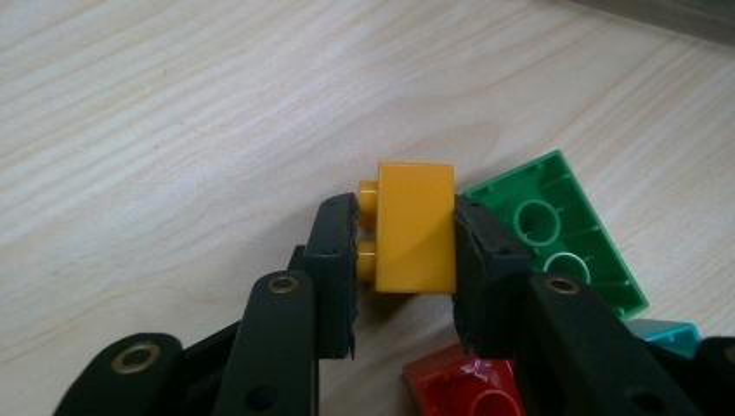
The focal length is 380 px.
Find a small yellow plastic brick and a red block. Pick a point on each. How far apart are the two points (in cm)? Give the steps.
Small yellow plastic brick: at (406, 200), depth ≈ 9.0 cm
Red block: at (460, 385), depth ≈ 9.4 cm
Offset in the image plane ≈ 4.8 cm
Depth offset = 9.4 − 9.0 = 0.4 cm
Distance = √(offset in the image plane² + depth offset²) = √(4.8² + 0.4²) = 4.8 cm
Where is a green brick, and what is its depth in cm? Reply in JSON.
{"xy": [534, 196], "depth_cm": 10.8}
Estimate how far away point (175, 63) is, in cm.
13.0
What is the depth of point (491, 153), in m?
0.13
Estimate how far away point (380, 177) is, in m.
0.09
